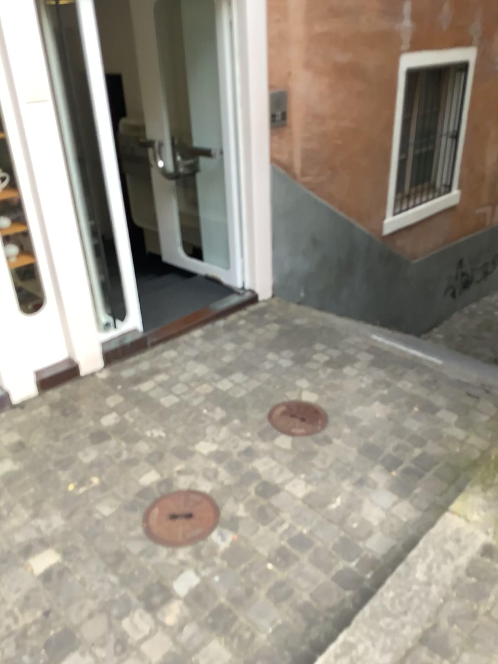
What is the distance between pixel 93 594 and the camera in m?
1.85

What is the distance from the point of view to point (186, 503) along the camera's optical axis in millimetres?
2242

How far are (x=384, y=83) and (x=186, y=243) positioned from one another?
2.08 m

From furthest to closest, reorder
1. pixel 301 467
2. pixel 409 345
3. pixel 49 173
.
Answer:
pixel 409 345 > pixel 49 173 > pixel 301 467

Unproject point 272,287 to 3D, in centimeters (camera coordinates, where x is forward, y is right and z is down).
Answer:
(416, 19, -28)

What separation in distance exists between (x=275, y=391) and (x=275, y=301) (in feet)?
4.15

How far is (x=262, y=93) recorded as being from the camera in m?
3.43

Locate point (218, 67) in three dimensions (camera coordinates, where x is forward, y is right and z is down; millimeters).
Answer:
(3482, -193, -1653)

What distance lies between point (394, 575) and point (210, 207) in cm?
301

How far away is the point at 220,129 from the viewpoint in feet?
12.1

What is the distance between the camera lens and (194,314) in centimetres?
378

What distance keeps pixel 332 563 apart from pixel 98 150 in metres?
2.32

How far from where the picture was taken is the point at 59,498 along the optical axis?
2.28 metres

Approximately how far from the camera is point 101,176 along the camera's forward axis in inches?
118

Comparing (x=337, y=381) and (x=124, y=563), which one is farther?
(x=337, y=381)

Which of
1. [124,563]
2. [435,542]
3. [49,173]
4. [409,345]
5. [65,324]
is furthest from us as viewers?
[409,345]

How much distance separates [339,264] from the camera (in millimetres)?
4691

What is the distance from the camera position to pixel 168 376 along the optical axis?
3.17m

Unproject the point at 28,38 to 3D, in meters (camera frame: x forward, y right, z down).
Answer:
(2.40, -0.97, -1.26)

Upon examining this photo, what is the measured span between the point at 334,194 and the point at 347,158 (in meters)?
0.30

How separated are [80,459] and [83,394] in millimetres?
574

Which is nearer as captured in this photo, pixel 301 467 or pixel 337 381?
pixel 301 467

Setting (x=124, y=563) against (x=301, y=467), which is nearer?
(x=124, y=563)
